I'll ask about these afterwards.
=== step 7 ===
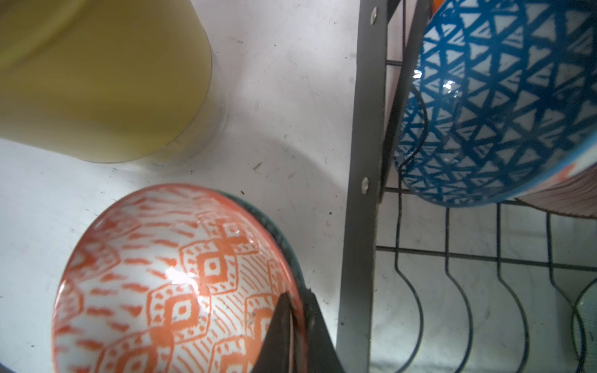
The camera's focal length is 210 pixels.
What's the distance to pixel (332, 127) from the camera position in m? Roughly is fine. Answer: 0.17 m
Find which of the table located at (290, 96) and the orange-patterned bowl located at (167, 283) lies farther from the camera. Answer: the table
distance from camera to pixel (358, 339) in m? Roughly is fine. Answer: 0.09 m
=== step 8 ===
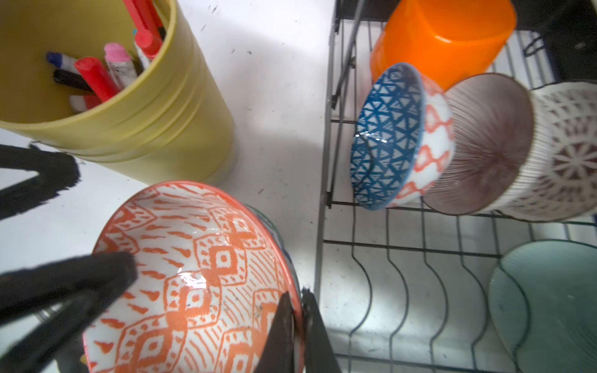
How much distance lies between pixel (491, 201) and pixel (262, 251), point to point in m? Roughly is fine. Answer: 0.17 m
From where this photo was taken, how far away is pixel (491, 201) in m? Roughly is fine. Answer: 0.15 m
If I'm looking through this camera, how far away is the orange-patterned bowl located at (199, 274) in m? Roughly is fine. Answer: 0.14 m
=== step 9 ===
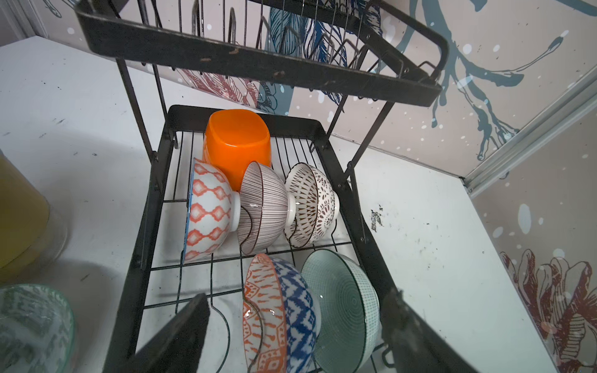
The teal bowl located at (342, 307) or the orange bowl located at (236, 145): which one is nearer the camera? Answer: the teal bowl
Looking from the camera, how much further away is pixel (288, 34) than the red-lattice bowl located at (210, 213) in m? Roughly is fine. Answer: 0.25 m
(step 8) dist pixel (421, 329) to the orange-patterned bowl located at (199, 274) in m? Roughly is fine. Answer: 0.21 m
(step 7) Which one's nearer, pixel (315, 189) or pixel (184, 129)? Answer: pixel (184, 129)
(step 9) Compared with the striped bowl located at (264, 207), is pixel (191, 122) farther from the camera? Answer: yes
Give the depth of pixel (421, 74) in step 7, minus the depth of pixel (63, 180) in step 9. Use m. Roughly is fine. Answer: -0.15 m
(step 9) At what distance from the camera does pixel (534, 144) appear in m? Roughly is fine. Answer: 0.49 m
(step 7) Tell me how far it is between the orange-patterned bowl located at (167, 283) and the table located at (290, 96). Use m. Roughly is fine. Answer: 0.15 m
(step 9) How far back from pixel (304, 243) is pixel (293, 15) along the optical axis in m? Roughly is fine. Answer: 0.16 m
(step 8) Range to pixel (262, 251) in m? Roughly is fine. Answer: 0.13 m
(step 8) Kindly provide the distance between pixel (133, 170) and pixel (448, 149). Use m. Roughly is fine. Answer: 0.22 m
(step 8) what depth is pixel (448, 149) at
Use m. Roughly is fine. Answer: 0.15 m
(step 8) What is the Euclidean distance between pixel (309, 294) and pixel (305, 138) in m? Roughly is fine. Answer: 0.20 m
